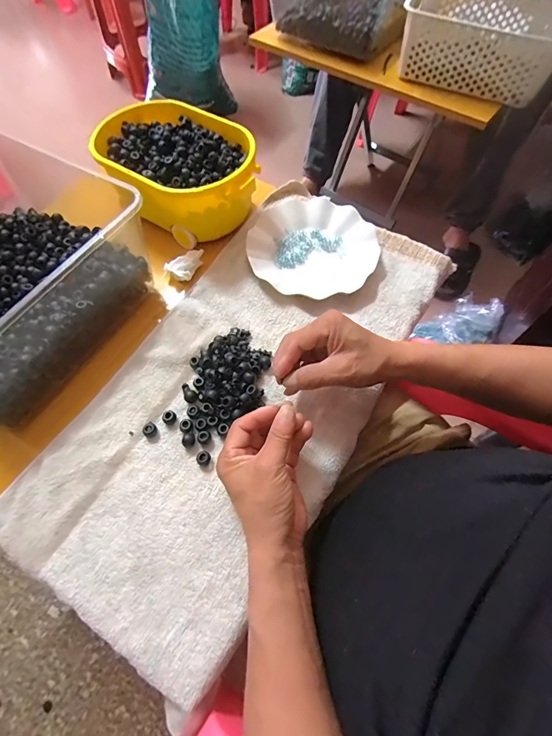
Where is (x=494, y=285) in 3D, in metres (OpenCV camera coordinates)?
(0.757, -0.287, 1.256)

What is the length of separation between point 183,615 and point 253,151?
21.46 inches

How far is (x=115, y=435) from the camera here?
1.363 ft

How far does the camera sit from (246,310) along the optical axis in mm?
491

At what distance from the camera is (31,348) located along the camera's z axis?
0.384m

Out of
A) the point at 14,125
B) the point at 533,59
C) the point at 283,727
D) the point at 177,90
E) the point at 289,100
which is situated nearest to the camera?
the point at 283,727

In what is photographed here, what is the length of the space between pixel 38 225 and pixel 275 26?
762 mm

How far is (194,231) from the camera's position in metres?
0.513

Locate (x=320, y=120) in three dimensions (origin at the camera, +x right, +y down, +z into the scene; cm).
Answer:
(13.7, -77.3, 113.1)

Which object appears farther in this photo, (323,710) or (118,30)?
(118,30)

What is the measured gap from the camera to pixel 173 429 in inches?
16.40

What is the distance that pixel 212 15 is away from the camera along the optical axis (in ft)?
4.121

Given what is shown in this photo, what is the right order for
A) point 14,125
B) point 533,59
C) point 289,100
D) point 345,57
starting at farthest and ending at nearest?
point 14,125, point 289,100, point 345,57, point 533,59

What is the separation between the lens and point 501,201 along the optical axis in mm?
1195

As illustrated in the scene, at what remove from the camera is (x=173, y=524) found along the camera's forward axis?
1.215ft

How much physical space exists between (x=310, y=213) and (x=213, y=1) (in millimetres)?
1238

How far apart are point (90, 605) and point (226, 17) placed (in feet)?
8.758

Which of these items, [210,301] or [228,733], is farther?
[210,301]

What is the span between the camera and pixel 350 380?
1.139 ft

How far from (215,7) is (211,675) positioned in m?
1.778

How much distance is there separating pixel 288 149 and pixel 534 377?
5.558 feet

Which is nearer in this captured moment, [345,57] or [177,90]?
[345,57]

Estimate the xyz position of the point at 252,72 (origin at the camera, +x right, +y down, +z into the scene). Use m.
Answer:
(-0.113, -1.428, 1.753)
